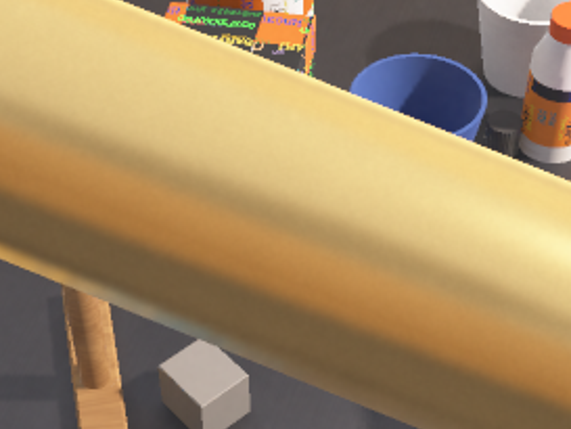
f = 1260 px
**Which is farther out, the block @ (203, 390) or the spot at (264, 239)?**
The block @ (203, 390)

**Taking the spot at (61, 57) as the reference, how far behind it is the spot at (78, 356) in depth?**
Approx. 52.9 cm

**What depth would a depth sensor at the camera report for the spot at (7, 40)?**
Approx. 22.1 cm

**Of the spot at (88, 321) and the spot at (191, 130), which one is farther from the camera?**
The spot at (88, 321)

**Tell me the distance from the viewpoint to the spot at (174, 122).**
Approx. 22.3 cm

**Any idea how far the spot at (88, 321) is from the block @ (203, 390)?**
Approx. 8.0 cm

